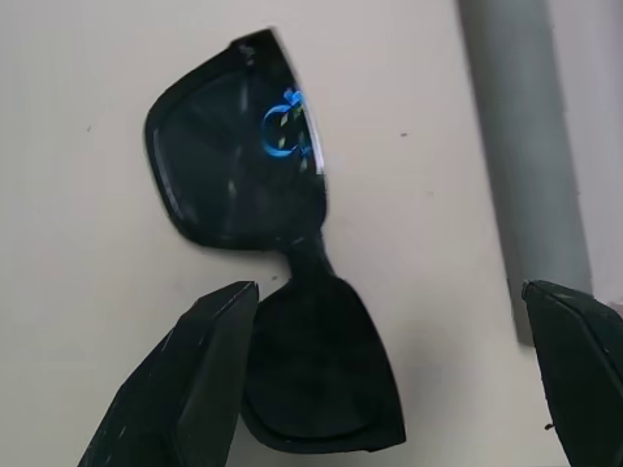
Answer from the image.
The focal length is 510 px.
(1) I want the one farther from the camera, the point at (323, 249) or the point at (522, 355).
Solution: The point at (522, 355).
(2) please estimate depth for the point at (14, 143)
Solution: About 15.9 cm.
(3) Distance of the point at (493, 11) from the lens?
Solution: About 19.8 cm.
